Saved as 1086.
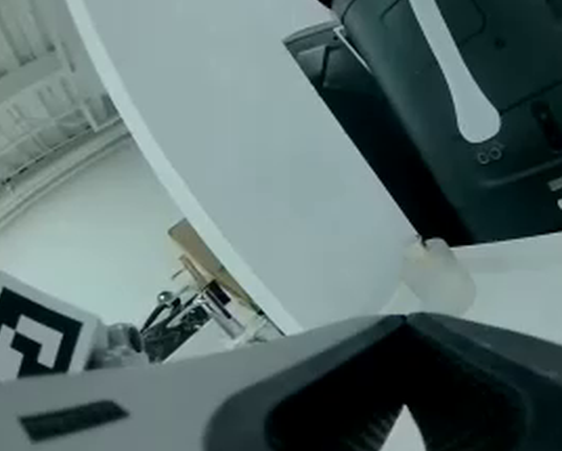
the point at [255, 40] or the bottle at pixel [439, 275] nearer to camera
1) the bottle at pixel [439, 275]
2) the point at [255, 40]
1
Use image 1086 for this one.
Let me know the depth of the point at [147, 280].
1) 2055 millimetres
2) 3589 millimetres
2
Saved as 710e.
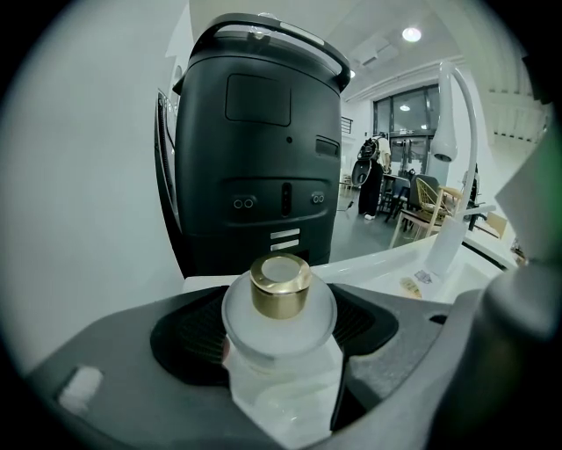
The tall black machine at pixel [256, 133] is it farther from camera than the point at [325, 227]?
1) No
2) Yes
1
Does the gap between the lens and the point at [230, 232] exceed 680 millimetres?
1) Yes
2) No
2
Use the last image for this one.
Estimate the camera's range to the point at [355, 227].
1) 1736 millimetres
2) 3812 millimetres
1
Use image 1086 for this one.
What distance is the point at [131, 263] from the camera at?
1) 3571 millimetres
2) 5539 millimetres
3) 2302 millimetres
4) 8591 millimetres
1
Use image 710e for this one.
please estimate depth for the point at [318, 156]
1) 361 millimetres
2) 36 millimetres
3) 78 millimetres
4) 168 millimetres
1
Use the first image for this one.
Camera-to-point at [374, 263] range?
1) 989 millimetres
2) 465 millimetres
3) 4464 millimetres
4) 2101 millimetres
2
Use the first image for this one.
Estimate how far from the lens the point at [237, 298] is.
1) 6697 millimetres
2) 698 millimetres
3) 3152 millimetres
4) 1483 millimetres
4
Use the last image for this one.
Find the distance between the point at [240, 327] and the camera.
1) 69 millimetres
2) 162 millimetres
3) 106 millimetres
1
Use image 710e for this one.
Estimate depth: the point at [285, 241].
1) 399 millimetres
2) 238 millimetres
1
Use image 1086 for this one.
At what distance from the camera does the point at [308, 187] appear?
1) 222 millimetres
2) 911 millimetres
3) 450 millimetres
3
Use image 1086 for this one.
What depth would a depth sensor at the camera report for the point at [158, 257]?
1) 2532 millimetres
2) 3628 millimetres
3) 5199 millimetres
2
